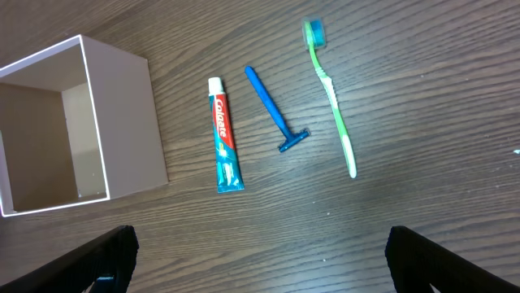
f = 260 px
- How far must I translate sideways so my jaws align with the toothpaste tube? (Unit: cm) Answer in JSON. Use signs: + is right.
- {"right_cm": -4.4}
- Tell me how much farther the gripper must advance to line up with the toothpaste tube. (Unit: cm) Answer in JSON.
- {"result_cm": 23.7}
